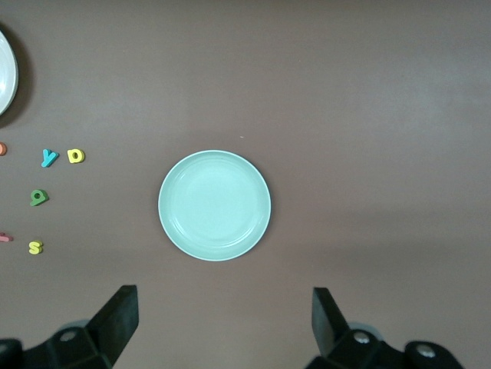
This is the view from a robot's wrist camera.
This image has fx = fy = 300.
Does the direction the gripper faces take it within 2 cm of the blue plate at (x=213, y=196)?
1) No
2) Yes
1) No
How far is the blue plate in front of your fingers, counting only the gripper's forward direction?
1) 9 cm
2) 4 cm
3) 38 cm
4) 18 cm
3) 38 cm
